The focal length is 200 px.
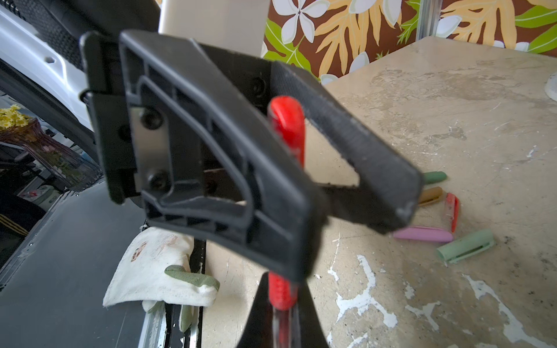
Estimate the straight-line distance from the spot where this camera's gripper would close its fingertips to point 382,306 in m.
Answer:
0.18

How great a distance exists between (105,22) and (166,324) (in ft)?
1.07

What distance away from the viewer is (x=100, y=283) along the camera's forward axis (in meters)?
0.36

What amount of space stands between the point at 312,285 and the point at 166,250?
216 mm

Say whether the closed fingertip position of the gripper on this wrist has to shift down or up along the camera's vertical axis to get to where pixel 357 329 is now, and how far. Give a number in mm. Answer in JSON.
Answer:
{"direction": "down", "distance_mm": 100}

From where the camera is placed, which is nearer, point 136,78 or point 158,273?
point 136,78

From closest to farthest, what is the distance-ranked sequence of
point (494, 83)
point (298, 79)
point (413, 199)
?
point (413, 199), point (298, 79), point (494, 83)

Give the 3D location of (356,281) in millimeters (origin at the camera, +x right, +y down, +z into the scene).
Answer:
(94, 118, 231)

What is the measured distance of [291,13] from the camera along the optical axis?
1.632 ft

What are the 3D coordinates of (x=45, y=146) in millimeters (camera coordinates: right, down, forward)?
(-692, -74, 582)

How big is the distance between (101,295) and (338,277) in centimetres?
40.3

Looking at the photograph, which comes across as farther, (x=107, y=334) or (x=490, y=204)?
(x=107, y=334)

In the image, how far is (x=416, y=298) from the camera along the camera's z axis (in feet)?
0.67

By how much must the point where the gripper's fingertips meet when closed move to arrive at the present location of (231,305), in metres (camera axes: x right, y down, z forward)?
(-0.062, 0.114, 0.166)

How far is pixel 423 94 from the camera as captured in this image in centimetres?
40.5

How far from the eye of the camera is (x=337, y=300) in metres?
0.23

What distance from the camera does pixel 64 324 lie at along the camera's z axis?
0.33m

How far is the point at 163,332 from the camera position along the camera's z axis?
267 millimetres

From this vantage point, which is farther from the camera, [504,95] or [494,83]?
[494,83]

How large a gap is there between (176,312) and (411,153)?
42.6 centimetres

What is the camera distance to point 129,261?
327 millimetres

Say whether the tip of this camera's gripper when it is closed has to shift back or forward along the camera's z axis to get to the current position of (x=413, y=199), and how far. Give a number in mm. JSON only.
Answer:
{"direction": "back", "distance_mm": 49}

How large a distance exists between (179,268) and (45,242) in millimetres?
557

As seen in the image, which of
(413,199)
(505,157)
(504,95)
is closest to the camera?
(413,199)

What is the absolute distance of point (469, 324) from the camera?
17.9 cm

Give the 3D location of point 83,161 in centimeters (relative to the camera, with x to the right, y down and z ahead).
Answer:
(-66.7, -4.0, 67.1)

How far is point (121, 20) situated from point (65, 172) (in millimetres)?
792
